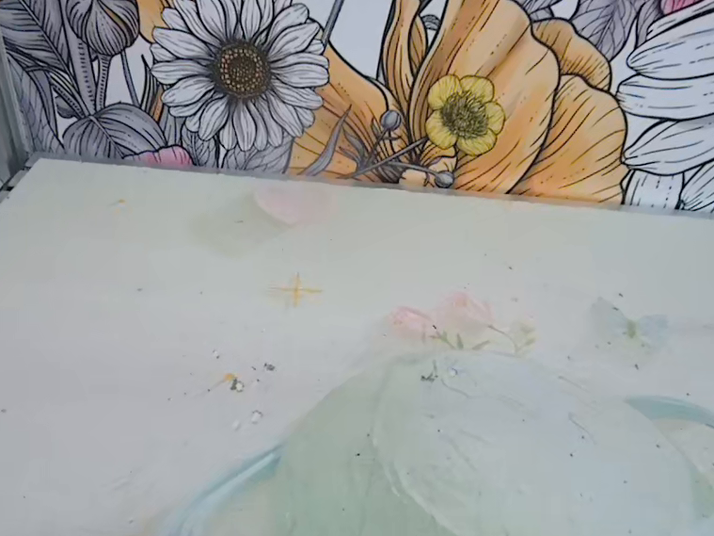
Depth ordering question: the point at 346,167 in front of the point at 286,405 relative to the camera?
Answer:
No.
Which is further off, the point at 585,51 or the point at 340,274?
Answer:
The point at 585,51.
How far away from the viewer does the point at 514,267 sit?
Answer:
41.0 cm.
